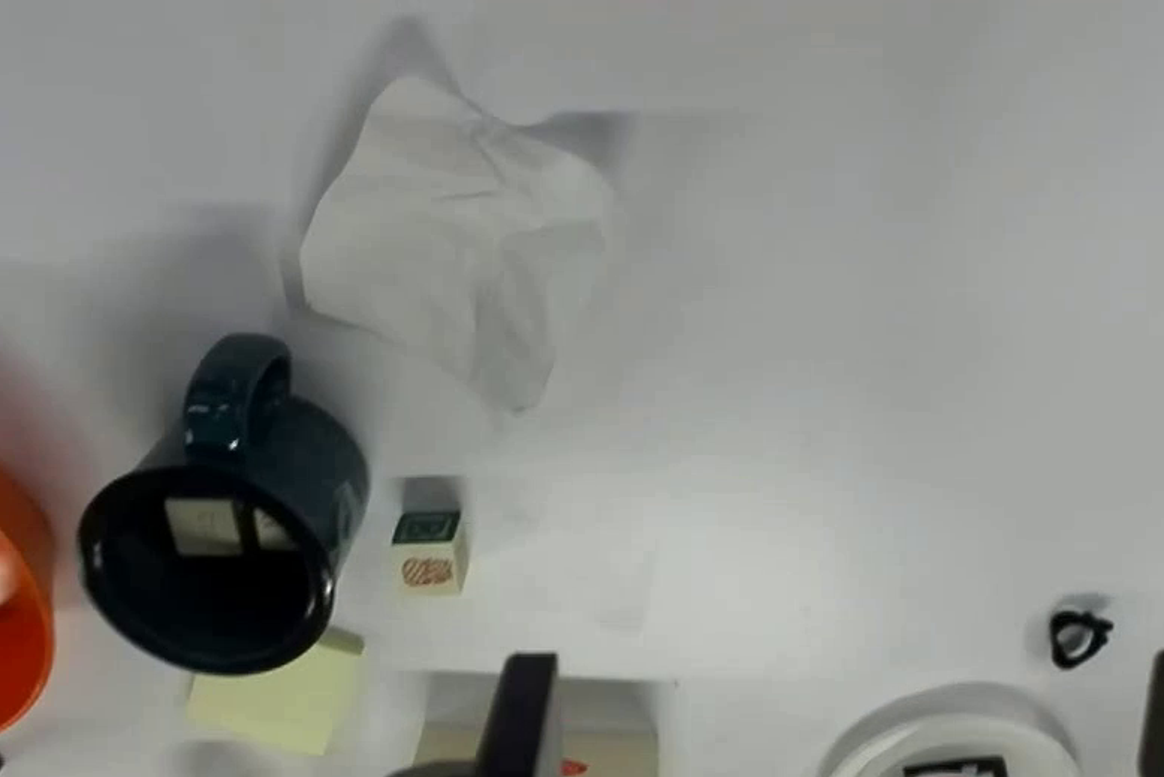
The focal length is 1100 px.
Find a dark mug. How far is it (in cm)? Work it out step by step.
Pixel: (220, 526)
Edges: (144, 647), (327, 414)
Size in pixels = sqrt((327 - 144)^2 + (647 - 414)^2) = 296 px
Physical size ≈ 12.9 cm
Distance from the camera = focal length * physical size / size in pixels = 1100 * 12.9 / 296 = 47.9 cm
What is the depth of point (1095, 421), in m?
0.516
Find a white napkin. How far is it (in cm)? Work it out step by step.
Pixel: (454, 252)
Edges: (335, 181), (583, 306)
Size in pixels = sqrt((583 - 335)^2 + (306 - 181)^2) = 278 px
Physical size ≈ 11.4 cm
Distance from the camera = focal length * physical size / size in pixels = 1100 * 11.4 / 278 = 45.1 cm
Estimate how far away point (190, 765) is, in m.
0.635
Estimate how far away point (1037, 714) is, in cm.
60.8
